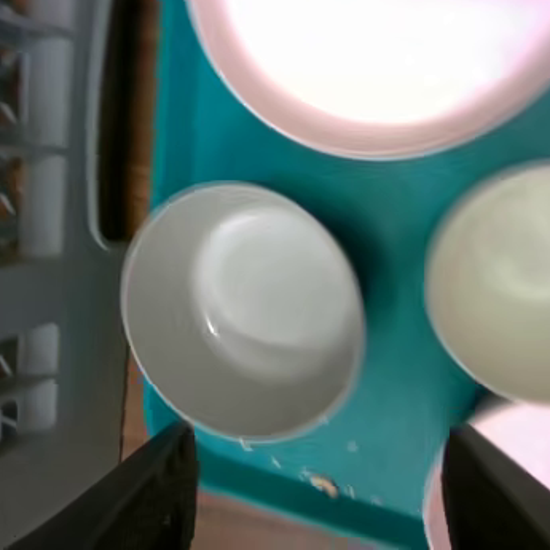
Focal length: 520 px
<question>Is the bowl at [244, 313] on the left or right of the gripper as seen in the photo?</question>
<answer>Left!</answer>
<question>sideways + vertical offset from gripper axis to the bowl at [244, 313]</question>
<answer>You'd move 4.0 cm to the left and 7.0 cm down.</answer>
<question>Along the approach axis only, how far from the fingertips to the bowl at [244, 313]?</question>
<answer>Still 16.9 cm.</answer>
